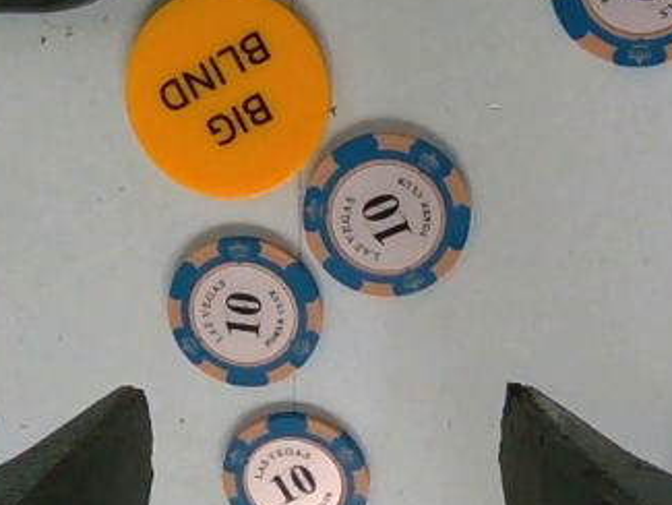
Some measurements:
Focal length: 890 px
[request] How far apart are pixel 600,313 and the orange button at 228,90 in real space, point to point?
(a) 10.3 cm
(b) 5.2 cm
[reply] a
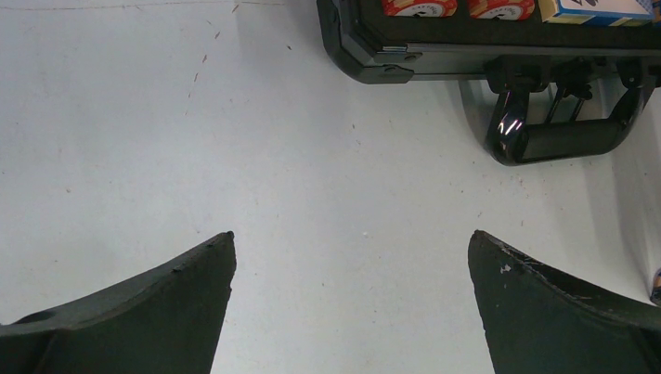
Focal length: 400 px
[request] How far apart are pixel 388,54 and pixel 83,148 in real space, point to point?
(a) 31.9 cm
(b) 7.1 cm
(c) 3.3 cm
(d) 15.0 cm
[reply] d
